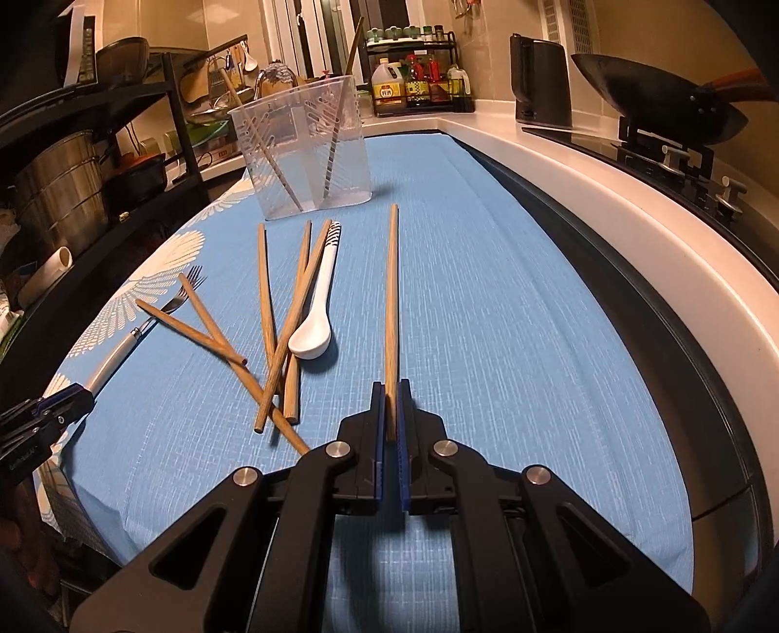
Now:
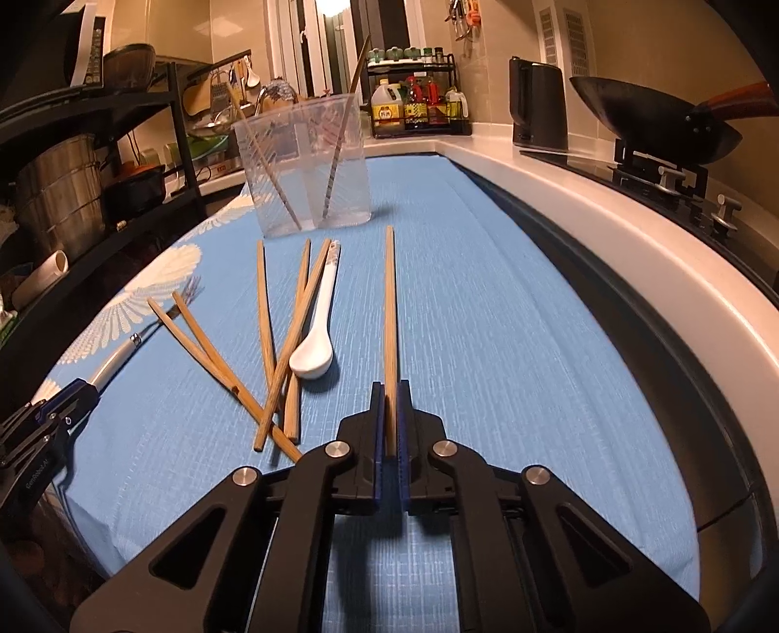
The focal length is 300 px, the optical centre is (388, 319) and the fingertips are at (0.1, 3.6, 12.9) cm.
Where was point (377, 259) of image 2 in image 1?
[376, 238]
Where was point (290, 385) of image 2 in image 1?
[290, 366]
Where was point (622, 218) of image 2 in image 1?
[625, 197]
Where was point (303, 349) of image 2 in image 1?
[302, 330]
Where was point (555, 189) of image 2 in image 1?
[558, 167]
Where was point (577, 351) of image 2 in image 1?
[575, 330]
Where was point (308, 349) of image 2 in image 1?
[307, 331]
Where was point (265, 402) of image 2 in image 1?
[266, 384]
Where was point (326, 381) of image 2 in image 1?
[325, 360]
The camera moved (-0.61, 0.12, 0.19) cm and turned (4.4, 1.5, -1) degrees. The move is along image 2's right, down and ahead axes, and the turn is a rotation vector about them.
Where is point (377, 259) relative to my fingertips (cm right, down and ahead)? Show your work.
In image 1: (376, 238)
Lens distortion: small
Corrected for the turn = (376, 238) rotated by (-4.4, -1.5, 1) degrees = (370, 262)
Parallax in x = 370 − 377 = -7 px, too small to triangulate
Depth ≈ 25.4 cm
Right of the camera = (x − centre x) × depth ÷ focal length = (377 − 388) × 25.4 ÷ 300 = -0.9 cm
Down from the camera = (y − centre y) × depth ÷ focal length = (259 − 319) × 25.4 ÷ 300 = -5.1 cm
Offset = (right, down, depth) − fingertips = (-0.9, -5.1, 25.4) − (0.1, 3.6, 12.9) = (-1.0, -8.7, 12.5) cm
Between the fingers? no
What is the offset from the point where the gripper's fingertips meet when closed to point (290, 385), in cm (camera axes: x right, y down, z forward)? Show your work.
In image 1: (290, 366)
Lens distortion: small
Corrected for the turn = (290, 366) rotated by (-4.4, -1.5, 1) degrees = (279, 389)
Parallax in x = 279 − 290 = -11 px
Pixels from centre = 279 − 388 = -109 px
Depth = (focal length × move right − pixels from centre × move ahead) ÷ parallax = (300 × (-0.61) − (-109) × 0.19) ÷ (-11) = (-183 − (-20.71)) ÷ (-11) = -162.29 ÷ (-11) = 14.8 cm
Right of the camera ≈ -5.1 cm
Down from the camera ≈ 3.4 cm
Offset = (right, down, depth) − fingertips = (-5.1, 3.4, 14.8) − (0.1, 3.6, 12.9) = (-5.2, -0.2, 1.9) cm
Between the fingers? no
